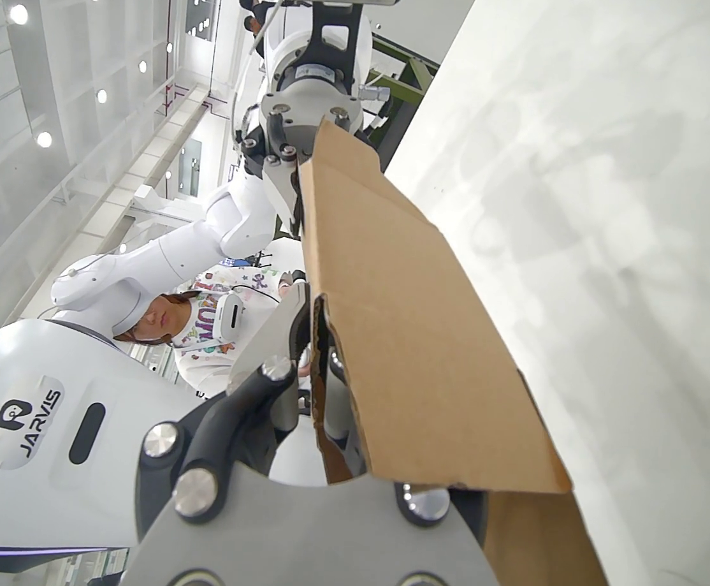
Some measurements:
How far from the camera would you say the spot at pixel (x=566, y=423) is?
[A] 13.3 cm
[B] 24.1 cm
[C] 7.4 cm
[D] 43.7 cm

B

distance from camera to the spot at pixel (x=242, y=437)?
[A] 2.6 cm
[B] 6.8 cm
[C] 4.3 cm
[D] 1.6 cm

B

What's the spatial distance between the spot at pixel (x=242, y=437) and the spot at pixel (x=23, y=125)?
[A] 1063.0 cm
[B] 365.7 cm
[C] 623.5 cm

C

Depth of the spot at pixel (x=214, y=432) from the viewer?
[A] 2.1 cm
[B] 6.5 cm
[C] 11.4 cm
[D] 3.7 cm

B

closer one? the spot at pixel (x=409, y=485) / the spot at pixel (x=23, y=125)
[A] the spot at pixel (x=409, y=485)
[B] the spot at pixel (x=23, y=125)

A

